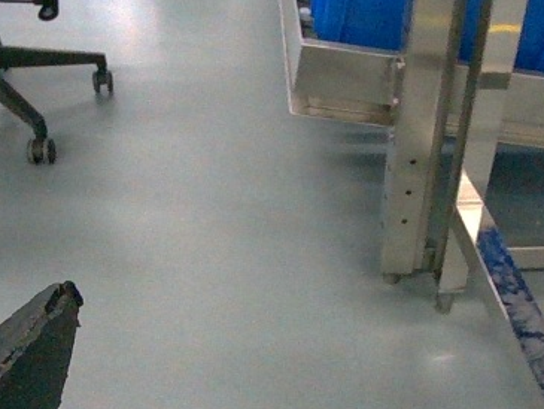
1. Compute the depth of the surface at (455, 73) in camera coordinates. Measure in inches.
31.1
2. Compute the depth of the surface at (473, 214) in camera coordinates. Measure in inches.
29.6
3. Compute the depth of the surface at (504, 55) in camera coordinates. Measure in inches.
26.3
4. Compute the depth of the surface at (306, 30) in camera coordinates. Measure in inches.
34.0
5. Compute the depth of the surface at (342, 106) in camera coordinates. Measure in inches.
33.2
